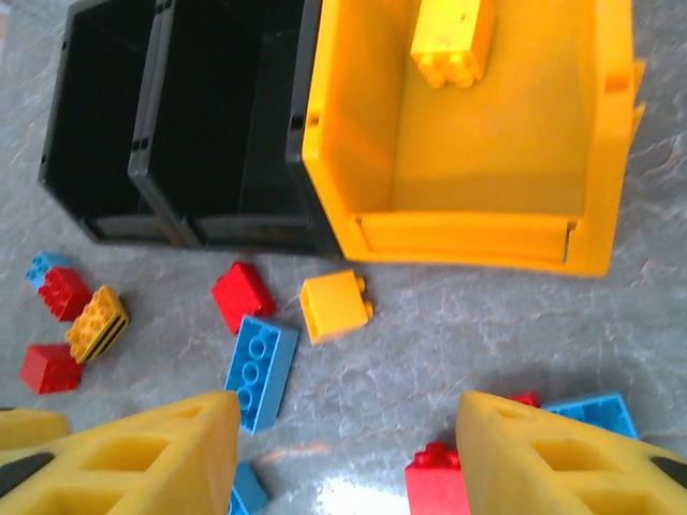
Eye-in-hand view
How far off are the gripper fingertips from the yellow bin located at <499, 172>?
A: 8.2 centimeters
B: 16.6 centimeters

B

Would the gripper have to move left or right to meet the blue lego located at <44, 262>?
A: left
B: right

A

how far ahead along the gripper direction is the blue brick located at <265, 346>
A: 13.5 centimeters
B: 23.9 centimeters
C: 42.2 centimeters

A

At what distance from the camera does the blue lego located at <44, 262> appear?
A: 40.3 centimeters
B: 78.7 centimeters
C: 153.7 centimeters
D: 300.2 centimeters

A

The blue brick located at <265, 346> is on the left or the right of the end effector?
A: left
B: right

A

